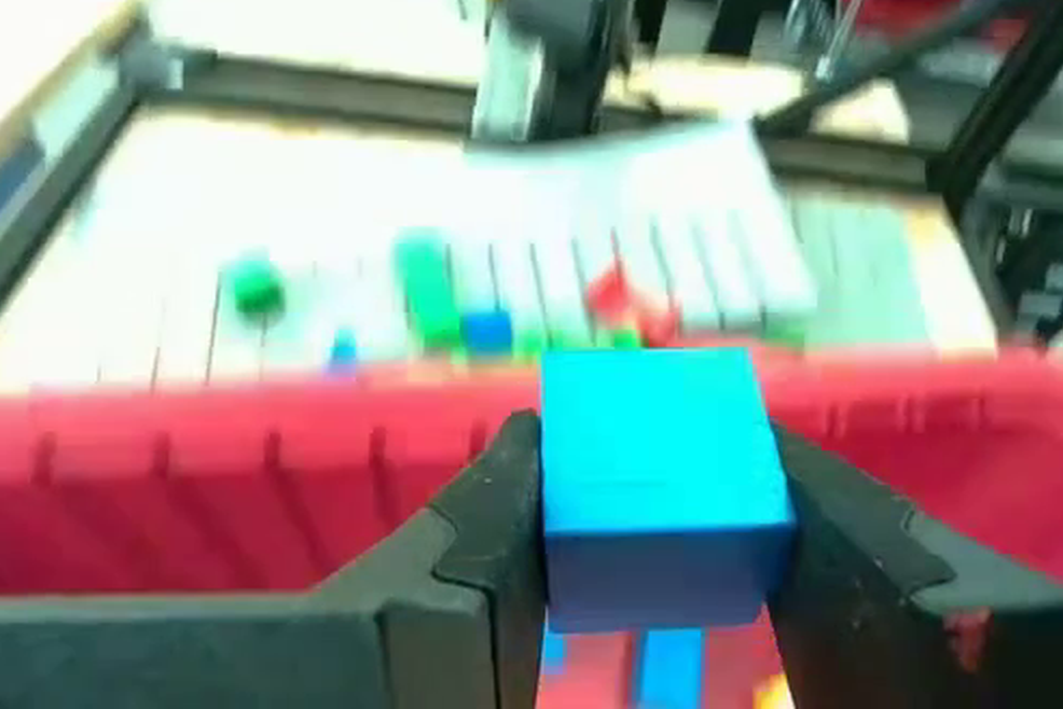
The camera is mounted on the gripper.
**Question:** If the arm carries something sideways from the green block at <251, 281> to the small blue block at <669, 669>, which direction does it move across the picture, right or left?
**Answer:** right

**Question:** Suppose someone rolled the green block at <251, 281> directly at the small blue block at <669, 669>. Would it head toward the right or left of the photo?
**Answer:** right

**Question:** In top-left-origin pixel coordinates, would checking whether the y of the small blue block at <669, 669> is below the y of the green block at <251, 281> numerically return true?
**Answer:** no

